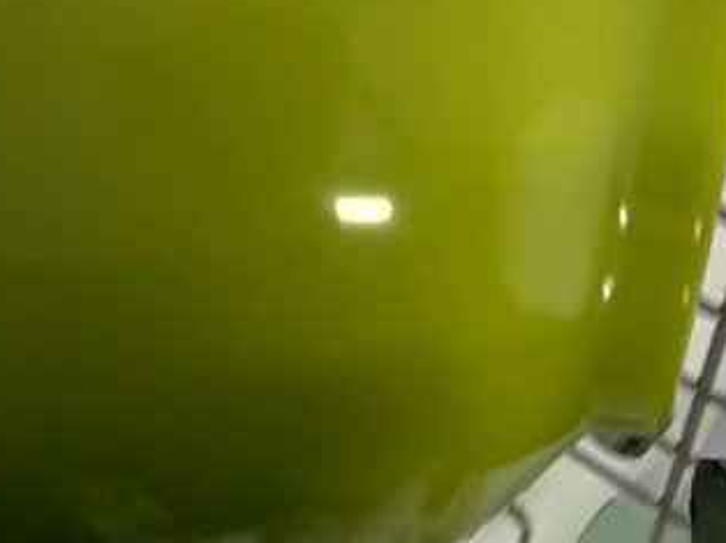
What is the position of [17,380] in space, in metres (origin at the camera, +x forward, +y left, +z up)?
(0.075, 0.027, -0.009)

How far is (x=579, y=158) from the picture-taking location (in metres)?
0.088

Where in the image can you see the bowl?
(211, 174)

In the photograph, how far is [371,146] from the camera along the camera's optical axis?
0.077 metres

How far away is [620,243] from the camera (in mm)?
95

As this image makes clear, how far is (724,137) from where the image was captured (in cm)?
9.3

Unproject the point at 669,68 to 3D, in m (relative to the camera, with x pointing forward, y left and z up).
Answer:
(0.092, -0.031, 0.021)

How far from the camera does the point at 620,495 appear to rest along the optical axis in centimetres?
47.5

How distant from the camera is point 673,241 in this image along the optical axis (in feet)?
0.310

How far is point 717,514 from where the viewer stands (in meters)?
0.125

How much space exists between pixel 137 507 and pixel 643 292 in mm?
56

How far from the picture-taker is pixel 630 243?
95mm
